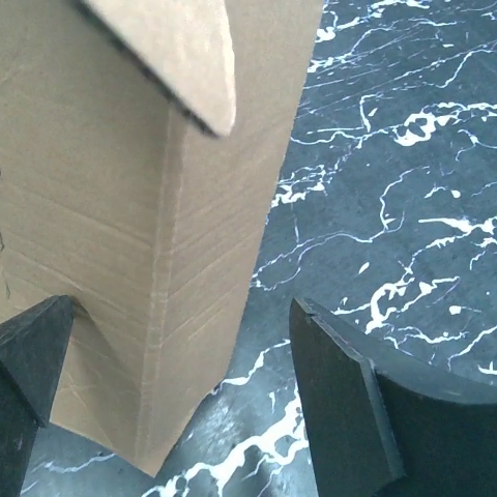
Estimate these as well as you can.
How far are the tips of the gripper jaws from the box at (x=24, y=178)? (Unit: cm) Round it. About 6 cm
